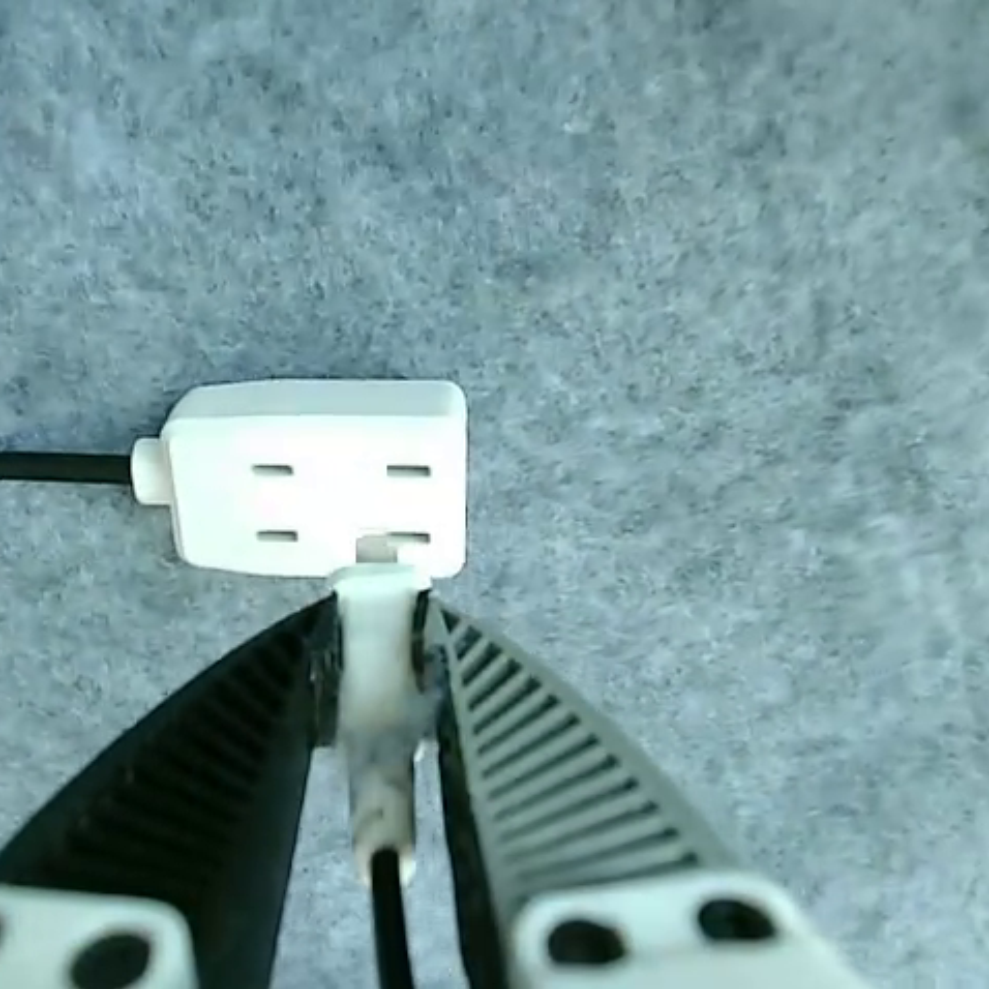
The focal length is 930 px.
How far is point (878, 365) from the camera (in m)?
0.165
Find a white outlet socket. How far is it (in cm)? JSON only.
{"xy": [319, 472], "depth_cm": 15.2}
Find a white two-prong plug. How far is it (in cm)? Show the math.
Position in the image: (381, 652)
Opposite edges: (384, 563), (384, 849)
Apparent size = 849 - 563 = 286 px
Real size: about 3.8 cm
Distance from the camera = focal length * real size / apparent size = 930 * 3.8 / 286 = 12.4 cm
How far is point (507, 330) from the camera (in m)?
0.160
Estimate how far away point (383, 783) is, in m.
0.125
